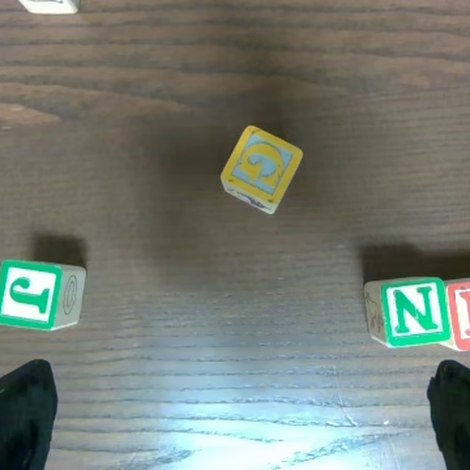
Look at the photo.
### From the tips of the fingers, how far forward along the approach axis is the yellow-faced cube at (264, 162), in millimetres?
123 mm

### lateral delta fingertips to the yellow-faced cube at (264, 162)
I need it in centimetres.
right 1.2 cm

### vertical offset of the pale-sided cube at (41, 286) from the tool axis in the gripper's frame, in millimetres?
down 36 mm

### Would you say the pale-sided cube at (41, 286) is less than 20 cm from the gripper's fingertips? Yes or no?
yes

